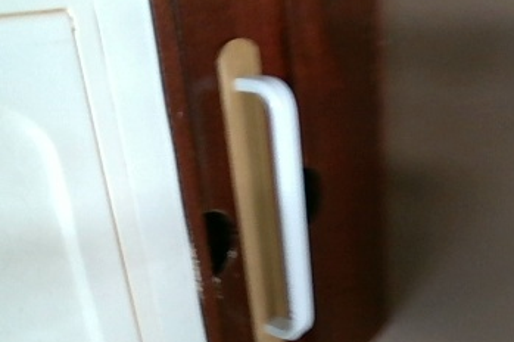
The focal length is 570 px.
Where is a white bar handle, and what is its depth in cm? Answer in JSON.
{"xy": [283, 207], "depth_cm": 33.0}
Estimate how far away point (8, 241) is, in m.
0.236
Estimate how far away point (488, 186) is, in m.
0.429
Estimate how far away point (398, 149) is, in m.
0.463
